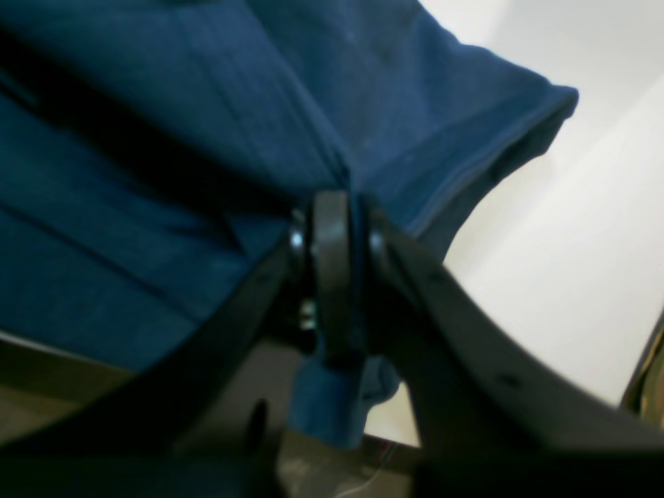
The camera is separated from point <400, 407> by twenty-one centimetres.
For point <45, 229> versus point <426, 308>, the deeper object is point <45, 229>.
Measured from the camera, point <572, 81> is twenty-one centimetres away.
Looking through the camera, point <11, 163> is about twelve centimetres away.
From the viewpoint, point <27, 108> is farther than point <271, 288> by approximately four centimetres.
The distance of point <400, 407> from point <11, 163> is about twenty centimetres.
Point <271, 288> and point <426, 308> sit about three centimetres from each other.
